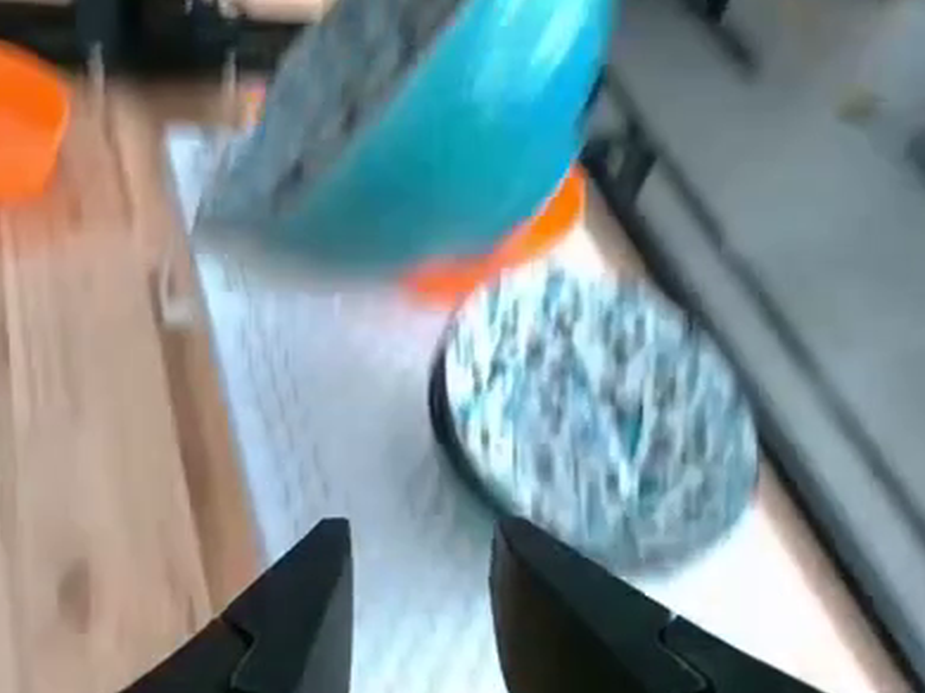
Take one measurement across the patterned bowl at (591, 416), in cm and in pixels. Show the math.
Real span: about 11.7 cm
Edge pixels: (447, 335), (751, 491)
Span in pixels = sqrt((751 - 447)^2 + (491 - 335)^2) = 342 px
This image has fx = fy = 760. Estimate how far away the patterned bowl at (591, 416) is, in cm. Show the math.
Depth = focal length * real span / span in pixels = 760 * 11.7 / 342 = 26.0 cm
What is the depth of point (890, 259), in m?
2.332
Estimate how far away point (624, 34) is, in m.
2.783
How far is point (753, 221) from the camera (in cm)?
228.3
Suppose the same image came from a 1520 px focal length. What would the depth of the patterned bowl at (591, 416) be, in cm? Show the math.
Depth = focal length * real span / span in pixels = 1520 * 11.7 / 342 = 52.0 cm
